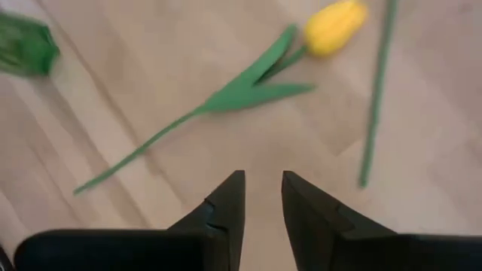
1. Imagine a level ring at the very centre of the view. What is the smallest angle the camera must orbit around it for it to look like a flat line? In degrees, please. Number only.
78
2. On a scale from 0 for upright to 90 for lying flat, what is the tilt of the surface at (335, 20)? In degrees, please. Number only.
85
